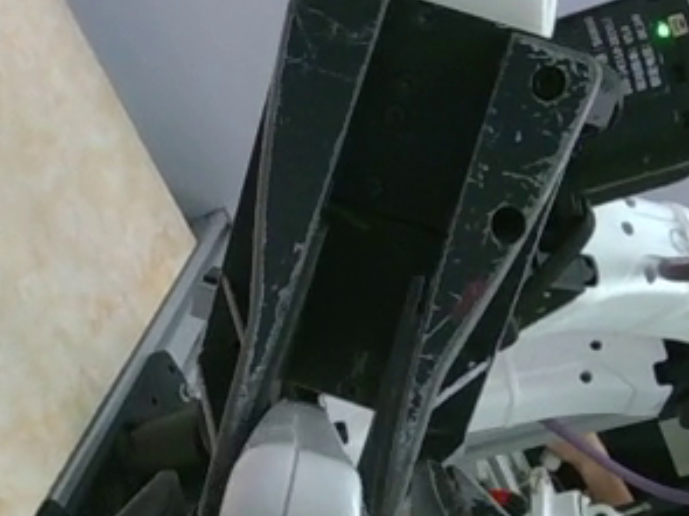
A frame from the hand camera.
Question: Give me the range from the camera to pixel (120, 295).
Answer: 707 millimetres

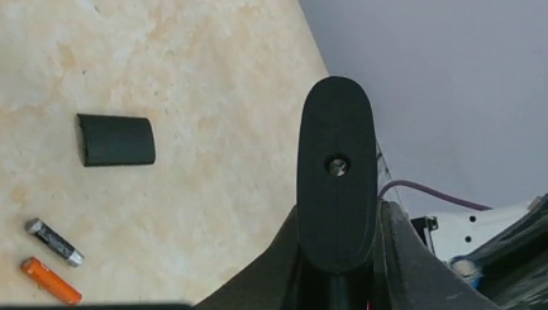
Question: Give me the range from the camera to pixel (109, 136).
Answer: 432 millimetres

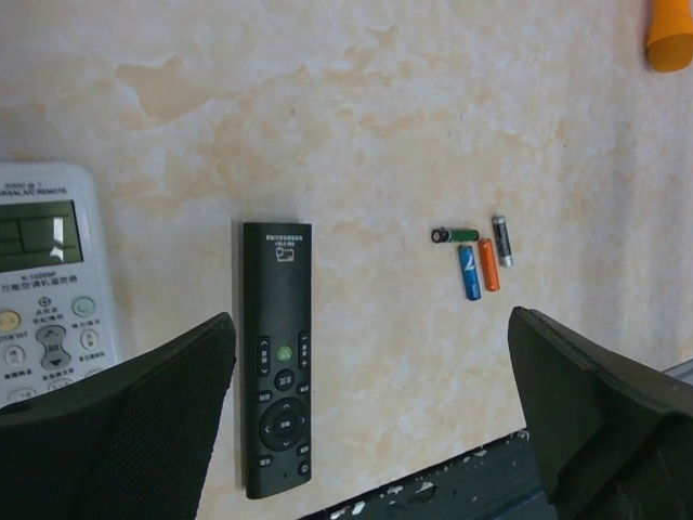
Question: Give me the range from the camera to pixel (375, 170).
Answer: 305 millimetres

